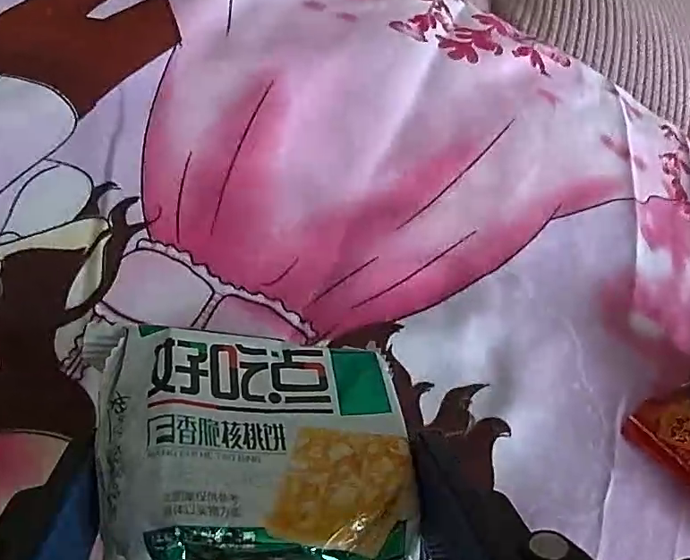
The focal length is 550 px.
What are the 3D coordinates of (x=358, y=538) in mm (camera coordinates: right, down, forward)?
(4, 47, 93)

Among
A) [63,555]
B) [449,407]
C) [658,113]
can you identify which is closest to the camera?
[63,555]

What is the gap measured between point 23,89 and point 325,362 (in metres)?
0.14

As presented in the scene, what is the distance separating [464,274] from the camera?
0.600 ft

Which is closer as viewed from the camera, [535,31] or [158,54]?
[158,54]

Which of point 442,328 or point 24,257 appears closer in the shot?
point 24,257

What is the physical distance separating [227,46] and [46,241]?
4.08 inches

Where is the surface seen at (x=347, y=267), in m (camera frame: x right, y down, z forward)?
(0.001, -0.004, 0.172)

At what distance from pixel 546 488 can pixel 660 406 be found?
0.06m

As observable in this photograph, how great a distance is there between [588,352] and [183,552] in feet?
0.50

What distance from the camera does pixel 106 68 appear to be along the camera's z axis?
0.17m

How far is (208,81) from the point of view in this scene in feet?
0.60

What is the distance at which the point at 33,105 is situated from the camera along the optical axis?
0.16m

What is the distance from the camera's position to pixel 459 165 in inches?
8.02

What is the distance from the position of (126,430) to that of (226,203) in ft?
0.29

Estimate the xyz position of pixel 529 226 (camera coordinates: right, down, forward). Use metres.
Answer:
(0.070, -0.020, 0.200)

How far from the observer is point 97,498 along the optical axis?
9.1 centimetres

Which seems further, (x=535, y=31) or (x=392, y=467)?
(x=535, y=31)

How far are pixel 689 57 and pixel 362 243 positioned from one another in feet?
1.14

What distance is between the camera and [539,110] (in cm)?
23.5

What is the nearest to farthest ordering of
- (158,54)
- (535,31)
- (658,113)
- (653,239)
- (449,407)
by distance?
(449,407) → (158,54) → (653,239) → (658,113) → (535,31)

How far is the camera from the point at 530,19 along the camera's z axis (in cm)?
33.8

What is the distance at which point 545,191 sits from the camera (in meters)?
0.21
